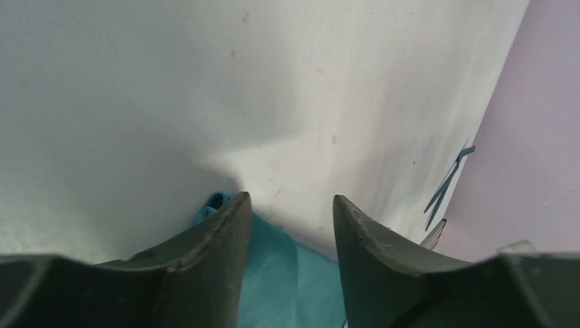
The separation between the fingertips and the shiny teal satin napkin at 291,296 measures 7.3cm.
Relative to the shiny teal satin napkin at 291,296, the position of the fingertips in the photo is higher.
